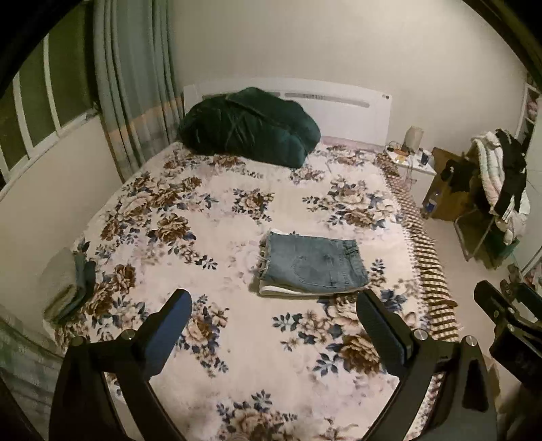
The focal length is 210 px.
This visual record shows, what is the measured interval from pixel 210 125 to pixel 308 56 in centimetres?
104.4

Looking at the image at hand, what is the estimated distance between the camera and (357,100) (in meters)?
1.46

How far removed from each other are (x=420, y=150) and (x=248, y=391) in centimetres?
233.7

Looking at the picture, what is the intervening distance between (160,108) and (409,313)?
7.408ft

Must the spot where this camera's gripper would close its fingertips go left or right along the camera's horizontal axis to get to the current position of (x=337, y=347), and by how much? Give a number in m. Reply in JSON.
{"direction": "right", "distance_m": 0.199}

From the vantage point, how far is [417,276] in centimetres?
68.0

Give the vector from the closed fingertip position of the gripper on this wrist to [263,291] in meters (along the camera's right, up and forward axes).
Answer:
(-0.032, -0.174, 0.542)

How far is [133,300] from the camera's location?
0.62 metres

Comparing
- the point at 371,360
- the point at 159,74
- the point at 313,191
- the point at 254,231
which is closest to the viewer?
the point at 371,360

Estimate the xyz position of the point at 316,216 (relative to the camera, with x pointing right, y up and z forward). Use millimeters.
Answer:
(202, 61, 943)

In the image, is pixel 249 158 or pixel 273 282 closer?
pixel 273 282

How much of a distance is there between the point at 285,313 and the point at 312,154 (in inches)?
45.53

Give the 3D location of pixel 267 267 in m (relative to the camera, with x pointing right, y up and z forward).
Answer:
(-0.015, -0.114, 0.620)

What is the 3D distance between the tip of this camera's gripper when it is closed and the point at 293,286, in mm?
507

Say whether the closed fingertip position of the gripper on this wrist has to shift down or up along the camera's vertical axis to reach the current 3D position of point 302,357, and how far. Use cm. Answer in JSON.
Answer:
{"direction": "down", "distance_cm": 34.0}

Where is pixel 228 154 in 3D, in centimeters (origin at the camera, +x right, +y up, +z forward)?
(-30.2, 51.8, 134.3)

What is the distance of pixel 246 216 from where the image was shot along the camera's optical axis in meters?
0.93

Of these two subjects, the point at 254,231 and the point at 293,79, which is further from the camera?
the point at 293,79

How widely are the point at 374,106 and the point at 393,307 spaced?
1687 millimetres

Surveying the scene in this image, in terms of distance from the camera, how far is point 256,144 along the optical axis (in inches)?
48.92

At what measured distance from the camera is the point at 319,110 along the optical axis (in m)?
1.59

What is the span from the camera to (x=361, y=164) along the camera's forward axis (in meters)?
1.33

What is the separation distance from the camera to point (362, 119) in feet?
5.09

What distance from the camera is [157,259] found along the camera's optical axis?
0.75 m

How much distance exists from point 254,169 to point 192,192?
1.308ft

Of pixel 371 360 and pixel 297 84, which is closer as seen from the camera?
pixel 371 360

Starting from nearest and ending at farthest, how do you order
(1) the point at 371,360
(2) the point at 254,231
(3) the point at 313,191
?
(1) the point at 371,360
(2) the point at 254,231
(3) the point at 313,191
